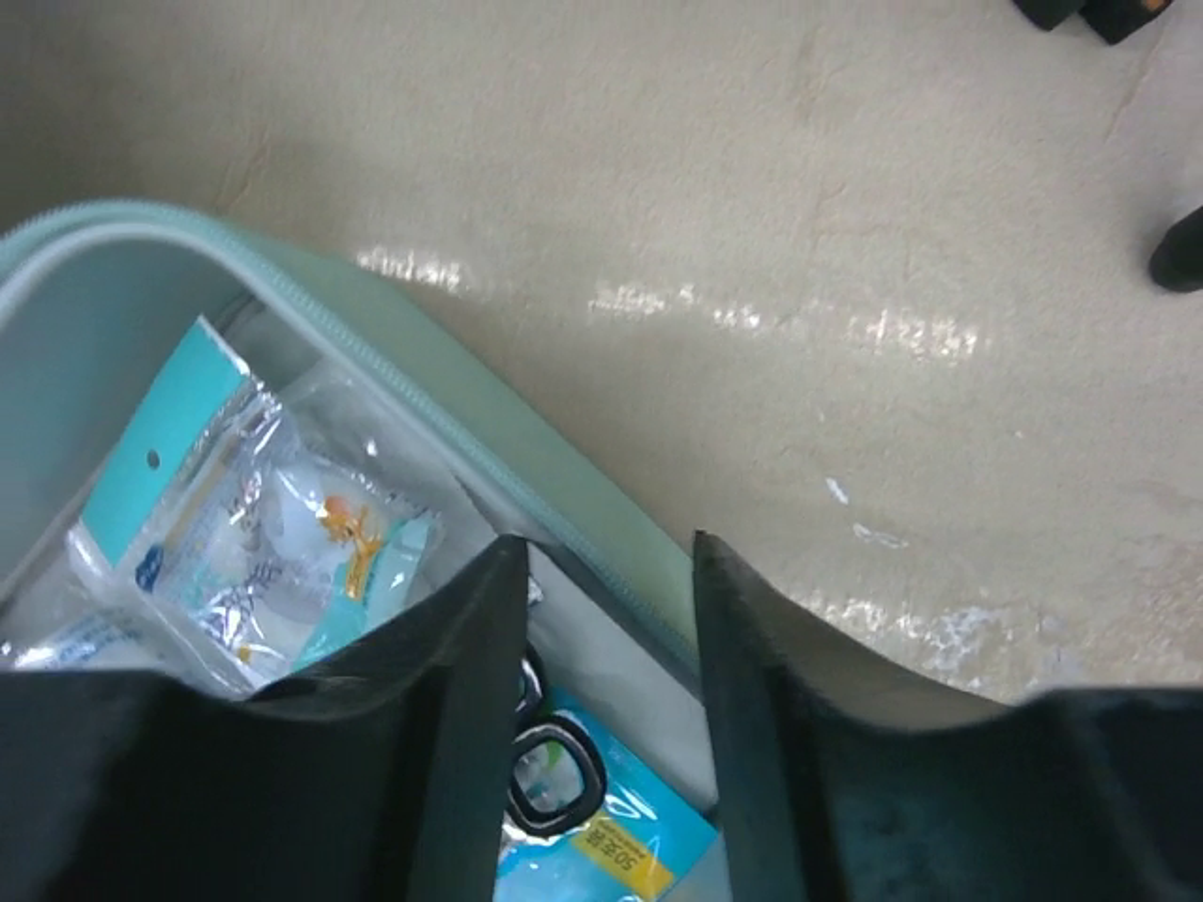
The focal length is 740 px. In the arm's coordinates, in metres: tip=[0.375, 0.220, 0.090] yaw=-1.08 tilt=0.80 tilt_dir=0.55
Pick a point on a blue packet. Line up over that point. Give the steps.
Blue packet: pixel (632, 850)
Spot straight below the gripper: (609, 551)
Error right in the image ≈ 0.002 m
Error up in the image ≈ -0.101 m
Image right, in the arm's axes = (cos(yaw), sin(yaw)) = (cos(-1.08), sin(-1.08)) = (0.471, -0.882)
Image up, in the arm's axes = (-sin(yaw), cos(yaw)) = (0.882, 0.471)
Move = error right × image right + error up × image up = 0.002 × (0.471, -0.882) + (-0.101) × (0.882, 0.471) = (-0.088, -0.049) m
New position = tip + move = (0.375, 0.220) + (-0.088, -0.049) = (0.287, 0.171) m
Length of the move = √((-0.088)² + (-0.049)²) = 0.101 m
Lined up to begin with (within 0.02 m)? 0.101 ≥ 0.02, so no
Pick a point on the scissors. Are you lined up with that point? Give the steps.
Scissors: pixel (540, 812)
Spot straight below the gripper: (609, 551)
Error right in the image ≈ -0.024 m
Error up in the image ≈ -0.085 m
Image right, in the arm's axes = (cos(yaw), sin(yaw)) = (cos(-1.08), sin(-1.08)) = (0.471, -0.882)
Image up, in the arm's axes = (-sin(yaw), cos(yaw)) = (0.882, 0.471)
Move = error right × image right + error up × image up = -0.024 × (0.471, -0.882) + (-0.085) × (0.882, 0.471) = (-0.086, -0.019) m
New position = tip + move = (0.375, 0.220) + (-0.086, -0.019) = (0.289, 0.201) m
Length of the move = √((-0.086)² + (-0.019)²) = 0.088 m
Lined up (within 0.02 m)? 0.088 ≥ 0.02, so no
